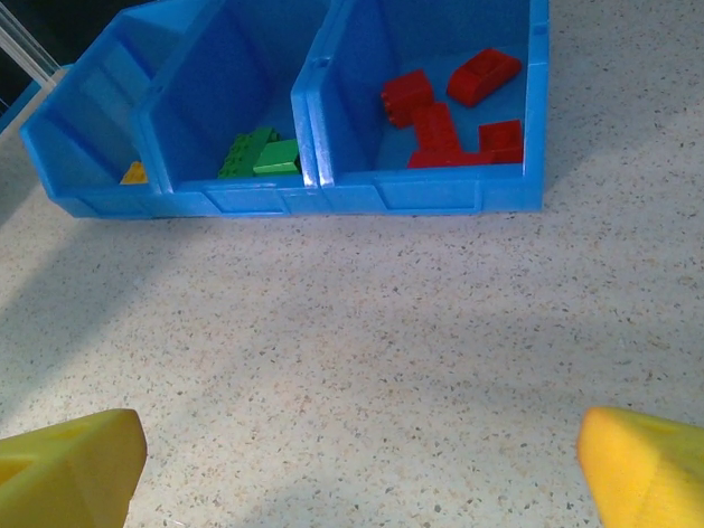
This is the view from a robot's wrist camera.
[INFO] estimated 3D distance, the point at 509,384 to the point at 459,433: 4.2cm.
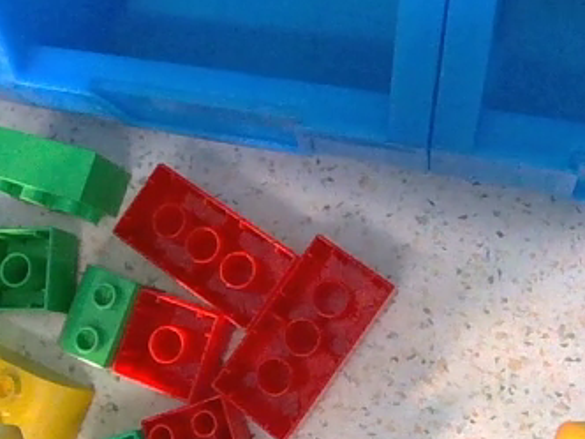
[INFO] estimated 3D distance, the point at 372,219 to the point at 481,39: 9.9cm.
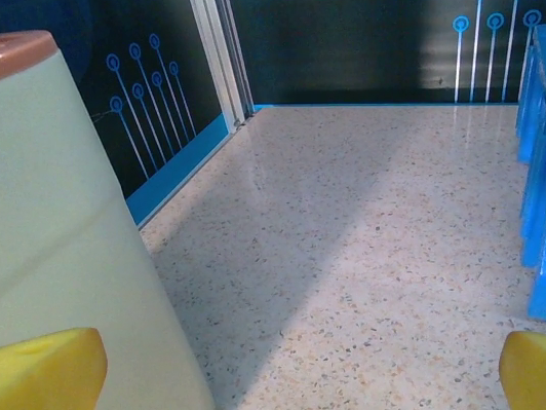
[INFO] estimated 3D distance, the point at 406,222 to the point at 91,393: 27.9cm.
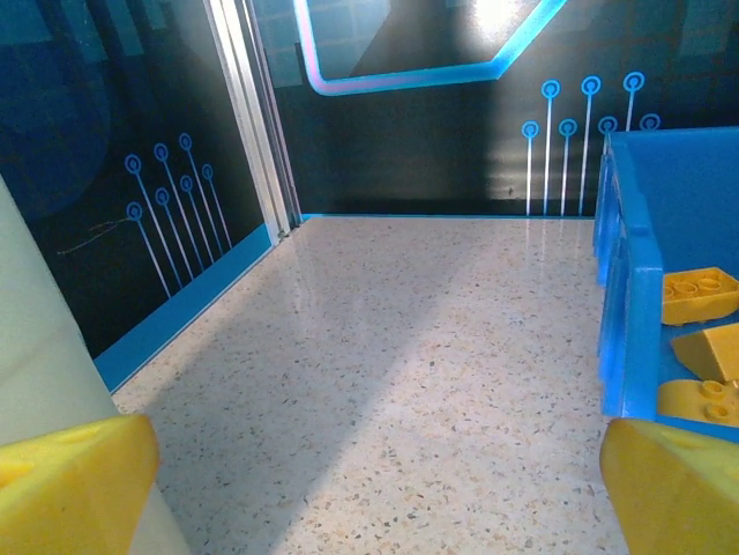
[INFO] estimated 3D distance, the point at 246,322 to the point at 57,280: 15.5cm.
